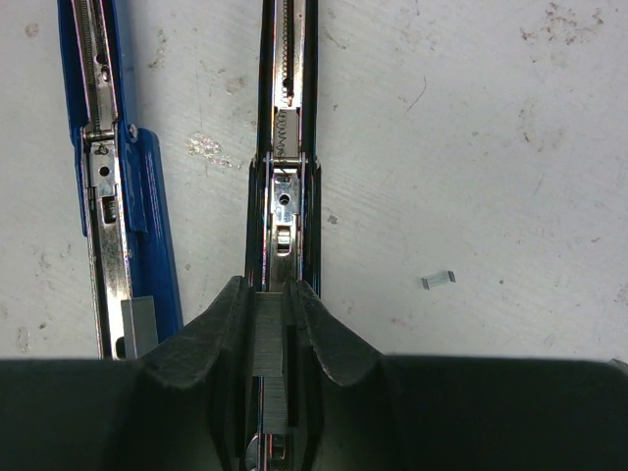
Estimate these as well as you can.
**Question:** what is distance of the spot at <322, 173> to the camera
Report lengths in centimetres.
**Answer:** The depth of the spot at <322, 173> is 19.6cm.

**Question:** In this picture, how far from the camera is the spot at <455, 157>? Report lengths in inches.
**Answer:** In this image, the depth of the spot at <455, 157> is roughly 7.9in.

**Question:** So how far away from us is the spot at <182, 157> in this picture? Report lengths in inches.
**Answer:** The z-distance from the camera to the spot at <182, 157> is 7.5in.

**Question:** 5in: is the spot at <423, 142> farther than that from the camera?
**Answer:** Yes

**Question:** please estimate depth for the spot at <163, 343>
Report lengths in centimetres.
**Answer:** The spot at <163, 343> appears at a camera distance of 8.6cm.

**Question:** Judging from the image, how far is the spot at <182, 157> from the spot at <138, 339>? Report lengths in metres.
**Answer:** The 3D distance between the spot at <182, 157> and the spot at <138, 339> comes to 0.083m.

